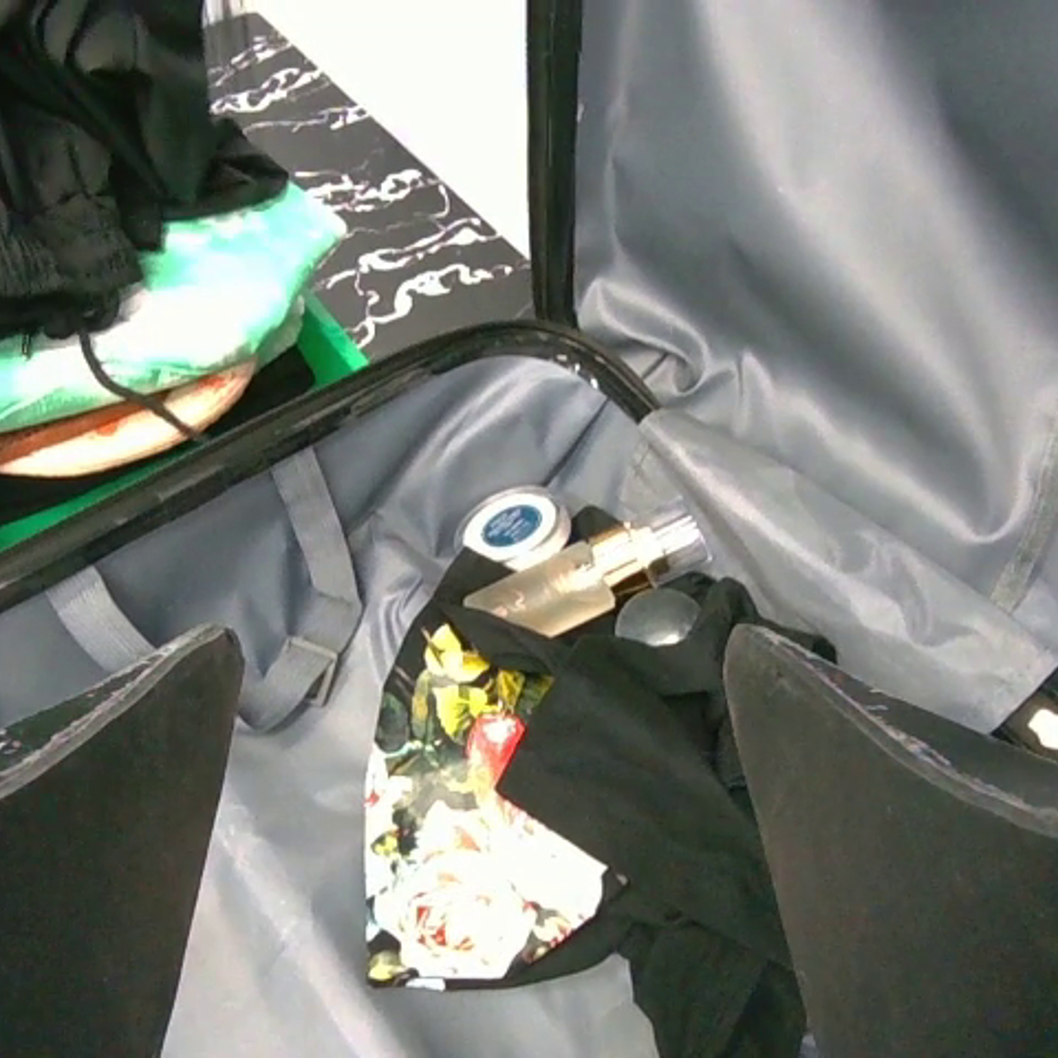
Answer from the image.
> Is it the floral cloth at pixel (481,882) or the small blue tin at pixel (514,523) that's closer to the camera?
The floral cloth
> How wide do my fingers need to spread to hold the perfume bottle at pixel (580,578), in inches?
1.5 in
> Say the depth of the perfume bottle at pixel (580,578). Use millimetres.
416 mm
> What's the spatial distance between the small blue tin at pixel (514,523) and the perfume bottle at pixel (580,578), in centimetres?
6.5 cm
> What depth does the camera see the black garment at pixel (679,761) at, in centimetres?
35.0 cm
